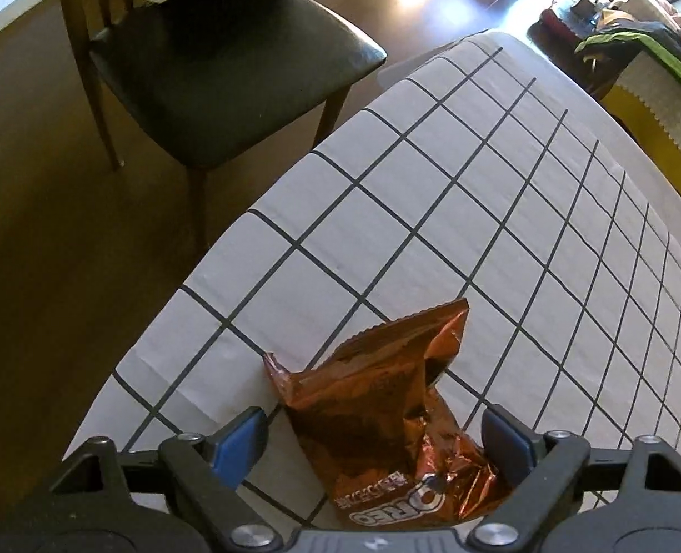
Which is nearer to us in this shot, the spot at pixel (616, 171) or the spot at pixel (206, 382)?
the spot at pixel (206, 382)
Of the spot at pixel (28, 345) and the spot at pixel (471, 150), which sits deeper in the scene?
the spot at pixel (28, 345)
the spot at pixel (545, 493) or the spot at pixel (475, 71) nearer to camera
the spot at pixel (545, 493)
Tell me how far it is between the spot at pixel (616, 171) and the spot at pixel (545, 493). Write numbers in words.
three hundred forty millimetres
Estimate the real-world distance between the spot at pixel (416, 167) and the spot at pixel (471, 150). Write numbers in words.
forty-seven millimetres
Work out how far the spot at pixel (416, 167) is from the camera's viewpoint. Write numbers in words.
two hundred twenty-seven millimetres
